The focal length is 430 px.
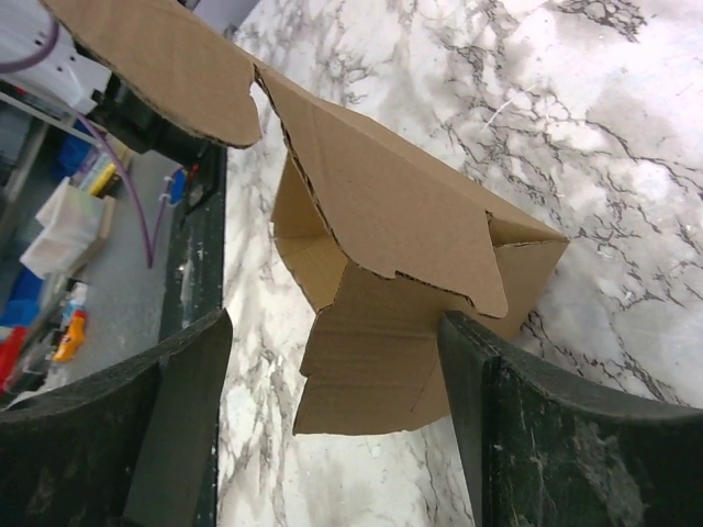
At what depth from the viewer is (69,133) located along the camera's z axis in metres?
2.43

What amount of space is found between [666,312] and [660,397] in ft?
0.11

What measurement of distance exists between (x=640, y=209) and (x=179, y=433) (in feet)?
0.66

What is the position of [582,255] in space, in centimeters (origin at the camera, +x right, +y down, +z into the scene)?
(10.7, -0.5, 20.1)

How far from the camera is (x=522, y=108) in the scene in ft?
0.83

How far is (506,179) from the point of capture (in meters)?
0.24

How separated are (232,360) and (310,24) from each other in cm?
39.7

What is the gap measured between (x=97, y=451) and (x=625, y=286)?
19.6cm

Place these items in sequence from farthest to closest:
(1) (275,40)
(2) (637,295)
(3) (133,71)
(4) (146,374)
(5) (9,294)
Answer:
(5) (9,294) → (1) (275,40) → (2) (637,295) → (4) (146,374) → (3) (133,71)

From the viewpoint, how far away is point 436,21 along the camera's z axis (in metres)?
0.34

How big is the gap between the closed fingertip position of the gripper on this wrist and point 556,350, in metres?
0.11

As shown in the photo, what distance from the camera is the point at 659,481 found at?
0.163 ft

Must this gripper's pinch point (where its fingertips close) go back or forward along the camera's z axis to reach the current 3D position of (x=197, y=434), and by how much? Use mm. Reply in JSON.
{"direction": "back", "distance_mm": 35}

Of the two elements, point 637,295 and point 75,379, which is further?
point 75,379

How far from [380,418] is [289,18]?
564 mm

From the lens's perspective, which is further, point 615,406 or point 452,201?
point 452,201

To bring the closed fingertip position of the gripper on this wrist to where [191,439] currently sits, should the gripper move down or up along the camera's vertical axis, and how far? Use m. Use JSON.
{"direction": "down", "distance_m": 0.027}

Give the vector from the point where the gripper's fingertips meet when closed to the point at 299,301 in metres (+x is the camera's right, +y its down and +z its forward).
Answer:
(-0.036, 0.010, 0.193)

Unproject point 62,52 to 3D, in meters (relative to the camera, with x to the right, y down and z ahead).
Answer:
(-0.306, -0.224, 0.448)

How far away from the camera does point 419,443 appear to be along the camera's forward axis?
0.23 meters

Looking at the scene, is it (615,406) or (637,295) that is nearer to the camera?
(615,406)

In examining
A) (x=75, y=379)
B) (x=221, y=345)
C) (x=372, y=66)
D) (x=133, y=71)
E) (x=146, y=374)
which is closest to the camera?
(x=133, y=71)

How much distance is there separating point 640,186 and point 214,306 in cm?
37.3

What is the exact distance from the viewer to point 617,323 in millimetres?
181

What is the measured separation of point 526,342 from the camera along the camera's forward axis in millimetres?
206

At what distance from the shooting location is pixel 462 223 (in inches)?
4.84

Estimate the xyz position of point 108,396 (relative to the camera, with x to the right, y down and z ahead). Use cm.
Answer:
(-4.3, 2.3, 7.6)
